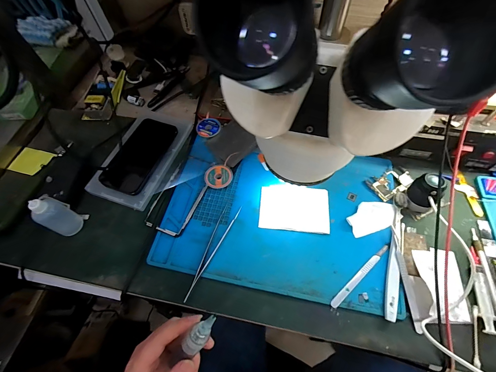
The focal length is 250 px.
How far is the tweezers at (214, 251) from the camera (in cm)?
36.1
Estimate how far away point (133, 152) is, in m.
0.419
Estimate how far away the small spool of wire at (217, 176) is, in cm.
41.8
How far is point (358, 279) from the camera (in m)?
0.337
